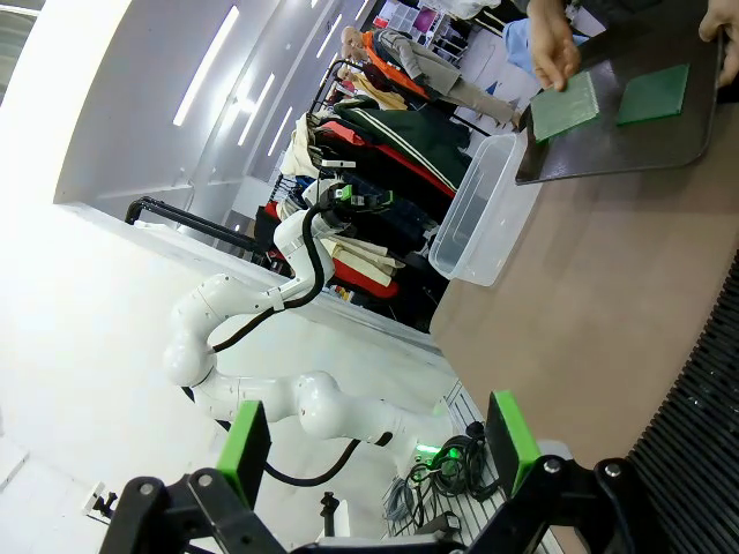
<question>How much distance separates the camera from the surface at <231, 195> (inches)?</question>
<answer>Roughly 235 in.</answer>
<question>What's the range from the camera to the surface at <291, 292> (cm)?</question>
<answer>Roughly 97 cm.</answer>
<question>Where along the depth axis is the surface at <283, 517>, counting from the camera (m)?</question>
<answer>Roughly 1.69 m.</answer>
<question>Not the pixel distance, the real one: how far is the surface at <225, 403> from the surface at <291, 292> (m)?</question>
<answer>Roughly 0.30 m.</answer>
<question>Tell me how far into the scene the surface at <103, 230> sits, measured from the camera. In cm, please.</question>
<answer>Roughly 181 cm.</answer>
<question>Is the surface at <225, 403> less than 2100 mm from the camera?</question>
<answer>Yes.</answer>
